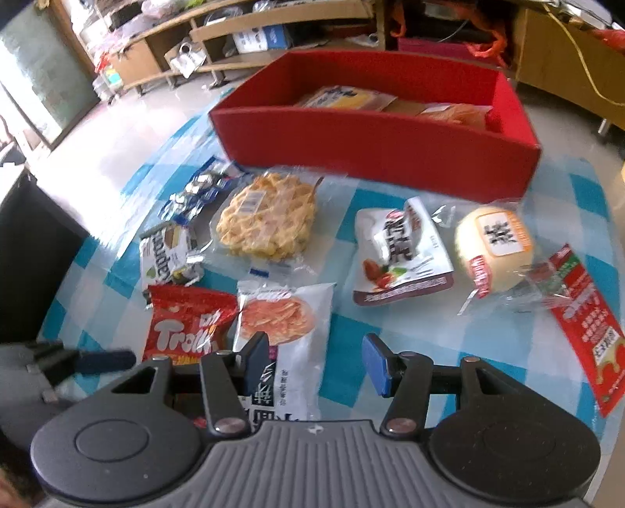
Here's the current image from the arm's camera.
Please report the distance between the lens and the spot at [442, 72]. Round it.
That's 27 cm.

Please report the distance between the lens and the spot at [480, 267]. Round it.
That's 15 cm.

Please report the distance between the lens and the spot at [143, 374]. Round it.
That's 7 cm.

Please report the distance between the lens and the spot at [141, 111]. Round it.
That's 117 cm.

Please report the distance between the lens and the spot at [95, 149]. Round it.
That's 114 cm.

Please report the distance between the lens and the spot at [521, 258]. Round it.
That's 15 cm.

